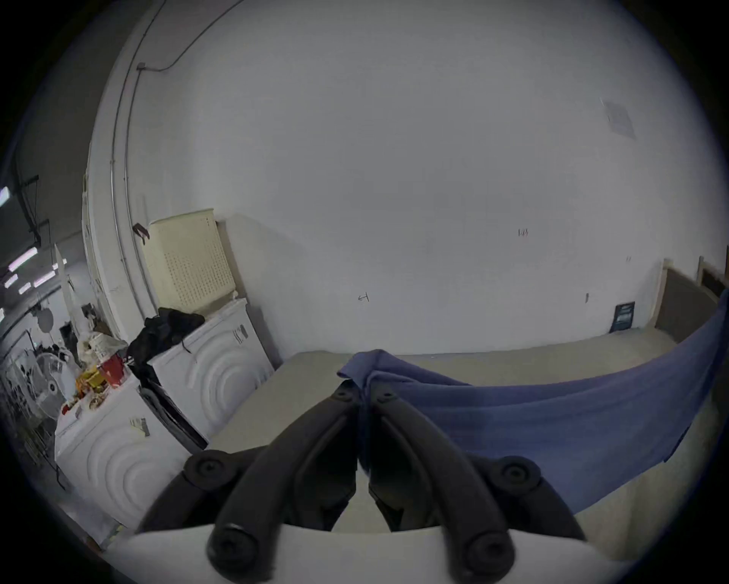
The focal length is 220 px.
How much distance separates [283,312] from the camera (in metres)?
1.076

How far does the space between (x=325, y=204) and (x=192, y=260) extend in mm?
659

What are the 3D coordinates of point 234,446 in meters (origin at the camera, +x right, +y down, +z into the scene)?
(-0.449, 0.530, 0.528)

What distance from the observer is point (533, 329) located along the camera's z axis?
700 millimetres

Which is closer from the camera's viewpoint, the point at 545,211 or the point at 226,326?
the point at 545,211

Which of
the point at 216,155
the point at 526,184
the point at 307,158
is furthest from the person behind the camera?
the point at 216,155

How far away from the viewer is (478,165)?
569 mm

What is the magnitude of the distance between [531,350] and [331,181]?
1040 mm

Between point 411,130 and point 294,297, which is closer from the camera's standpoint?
point 411,130

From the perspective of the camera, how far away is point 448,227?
68.4cm

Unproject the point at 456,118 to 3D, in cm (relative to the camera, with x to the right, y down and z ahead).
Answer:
(30.7, -58.2, 52.2)

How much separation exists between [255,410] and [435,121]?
124.4 centimetres

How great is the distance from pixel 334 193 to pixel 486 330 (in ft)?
2.630

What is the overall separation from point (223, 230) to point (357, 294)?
2.781 ft

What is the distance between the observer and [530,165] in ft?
1.647

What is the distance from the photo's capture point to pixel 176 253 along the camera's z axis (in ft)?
2.253

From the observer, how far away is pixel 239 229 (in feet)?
3.172

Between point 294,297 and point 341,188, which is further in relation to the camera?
point 294,297

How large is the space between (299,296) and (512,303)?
0.930 meters

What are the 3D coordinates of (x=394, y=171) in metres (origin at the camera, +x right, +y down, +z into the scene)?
(0.102, -0.420, 0.664)

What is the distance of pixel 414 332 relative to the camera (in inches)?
34.51

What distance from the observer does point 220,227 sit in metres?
1.004

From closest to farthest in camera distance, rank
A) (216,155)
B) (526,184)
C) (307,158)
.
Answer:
(526,184) < (307,158) < (216,155)
